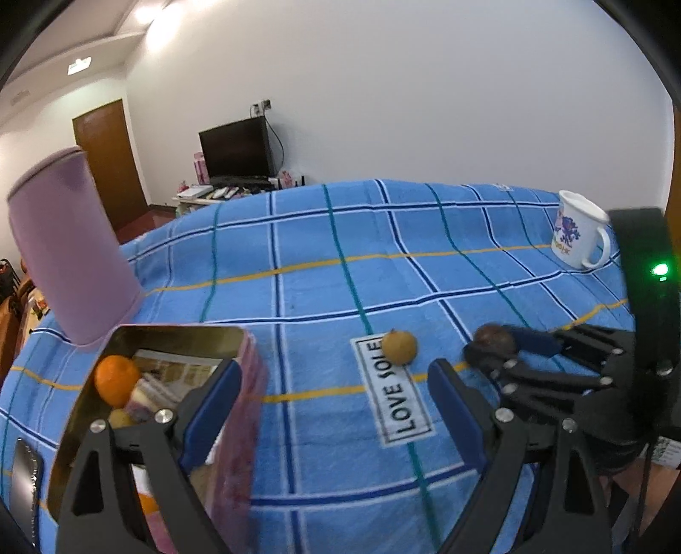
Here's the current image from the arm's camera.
Please work out how wide the small yellow-brown fruit at <398, 345> is. (Unit: cm) Just the number. 2.7
In this image, which is closer: the white label at <400, 416> or the blue checked cloth at <313, 268>? white label
